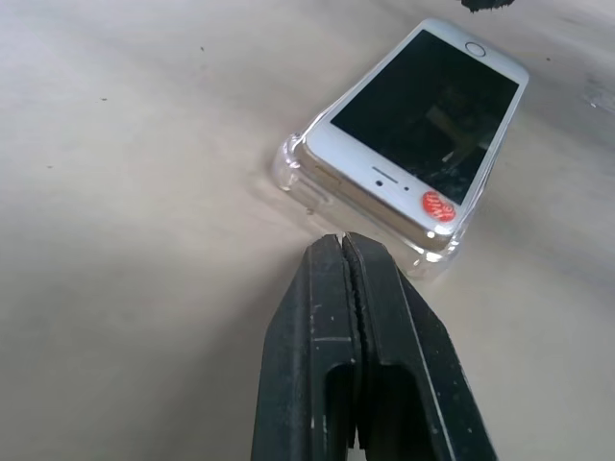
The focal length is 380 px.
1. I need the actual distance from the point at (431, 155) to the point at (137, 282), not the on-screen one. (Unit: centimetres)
10.0 centimetres
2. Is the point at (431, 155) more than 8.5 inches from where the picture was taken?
no
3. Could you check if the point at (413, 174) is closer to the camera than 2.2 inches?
no
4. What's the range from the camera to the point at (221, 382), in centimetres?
7.6 centimetres
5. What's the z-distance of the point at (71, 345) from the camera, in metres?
0.074 metres
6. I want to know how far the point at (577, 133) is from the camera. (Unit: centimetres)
18.4 centimetres
